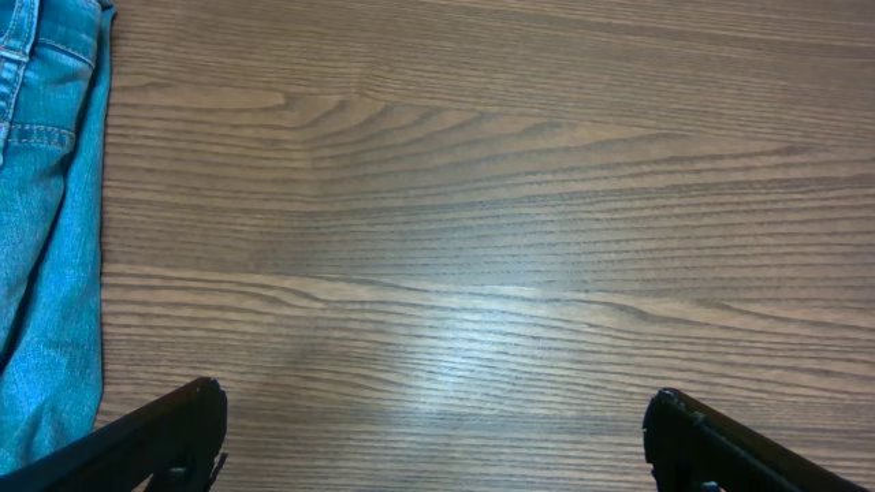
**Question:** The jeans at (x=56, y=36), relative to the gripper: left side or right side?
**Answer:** From what I can see, left.

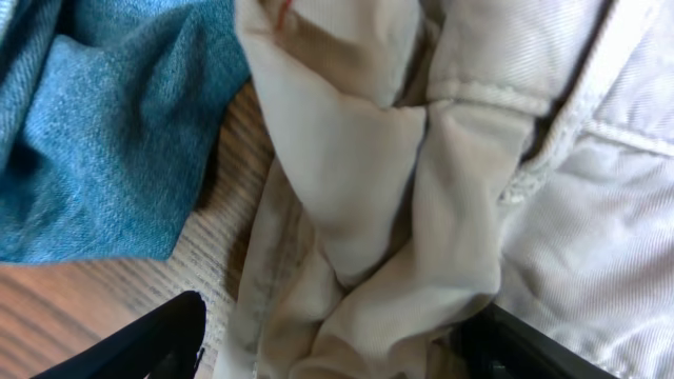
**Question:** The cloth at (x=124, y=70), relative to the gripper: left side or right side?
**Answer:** From what I can see, left.

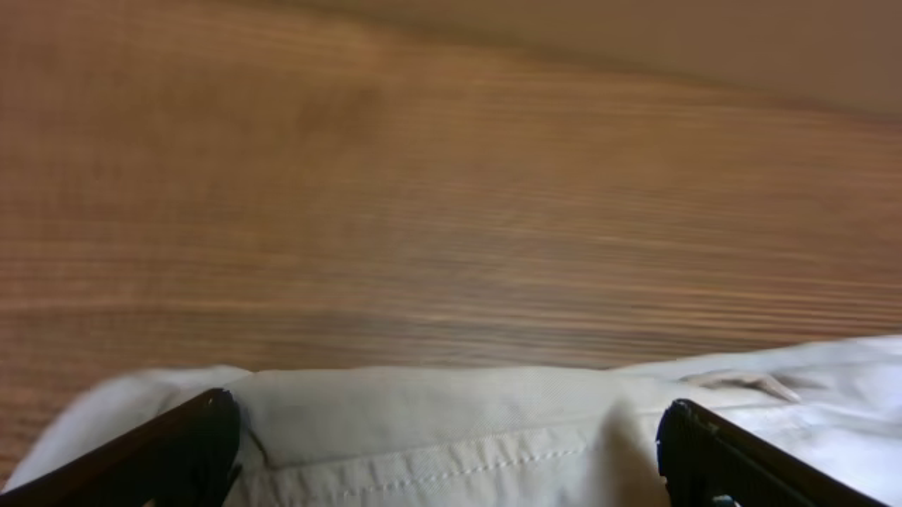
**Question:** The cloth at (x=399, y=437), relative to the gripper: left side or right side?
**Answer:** From what I can see, left.

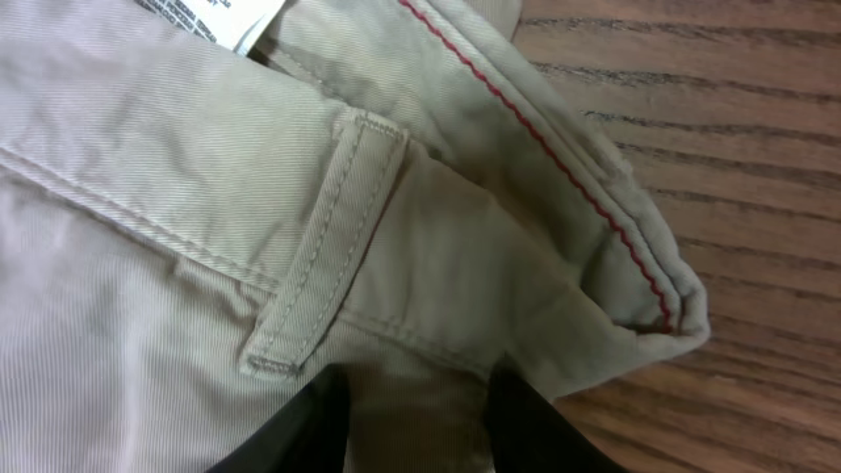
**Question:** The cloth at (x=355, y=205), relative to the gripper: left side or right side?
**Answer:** From what I can see, left.

